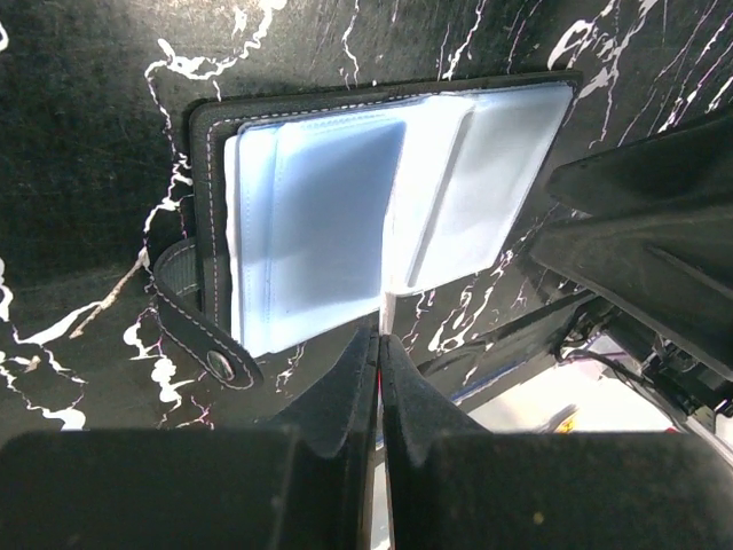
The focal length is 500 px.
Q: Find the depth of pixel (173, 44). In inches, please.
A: roughly 4.3 inches
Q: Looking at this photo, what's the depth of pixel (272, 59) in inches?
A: roughly 4.9 inches
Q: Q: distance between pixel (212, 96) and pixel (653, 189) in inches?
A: roughly 6.7 inches
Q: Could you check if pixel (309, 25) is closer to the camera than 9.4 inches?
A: yes
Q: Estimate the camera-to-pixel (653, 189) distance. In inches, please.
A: roughly 7.7 inches
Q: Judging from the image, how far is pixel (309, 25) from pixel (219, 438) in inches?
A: roughly 4.6 inches
